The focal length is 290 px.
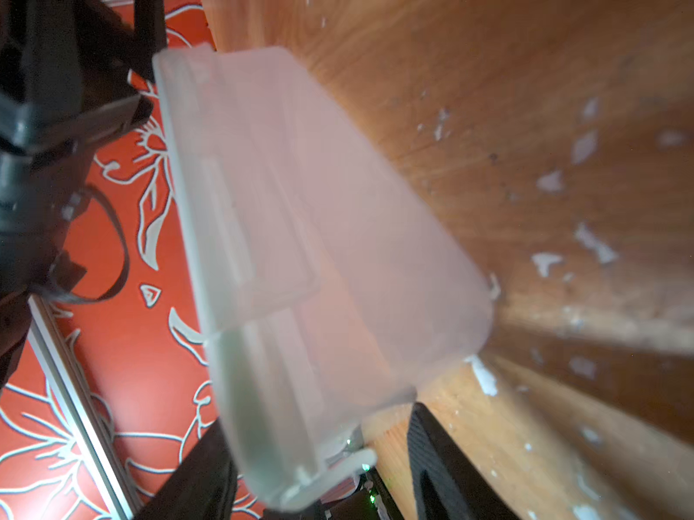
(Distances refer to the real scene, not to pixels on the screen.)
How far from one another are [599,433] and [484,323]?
1.25 inches

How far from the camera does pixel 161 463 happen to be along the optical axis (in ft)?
1.820

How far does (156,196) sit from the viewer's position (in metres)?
0.515

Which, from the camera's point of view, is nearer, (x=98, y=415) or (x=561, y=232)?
(x=561, y=232)

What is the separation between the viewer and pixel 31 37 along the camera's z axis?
97 mm

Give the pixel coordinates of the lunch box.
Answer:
(323, 248)

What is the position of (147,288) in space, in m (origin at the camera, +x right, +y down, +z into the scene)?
(-0.376, 0.050, 0.522)

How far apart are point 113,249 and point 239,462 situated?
59.4 centimetres

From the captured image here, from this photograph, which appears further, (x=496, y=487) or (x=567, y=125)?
(x=496, y=487)

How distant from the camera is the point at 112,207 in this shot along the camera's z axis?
0.449 meters

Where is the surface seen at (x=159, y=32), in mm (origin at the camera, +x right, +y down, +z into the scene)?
(-113, -128, 164)

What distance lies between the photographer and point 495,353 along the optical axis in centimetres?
9.5

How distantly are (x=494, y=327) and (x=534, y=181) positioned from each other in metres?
0.043

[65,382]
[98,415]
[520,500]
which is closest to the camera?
[520,500]

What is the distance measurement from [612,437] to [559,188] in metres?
0.052

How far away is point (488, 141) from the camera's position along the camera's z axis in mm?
72

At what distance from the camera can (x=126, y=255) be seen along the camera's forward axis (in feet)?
1.595

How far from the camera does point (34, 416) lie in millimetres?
467
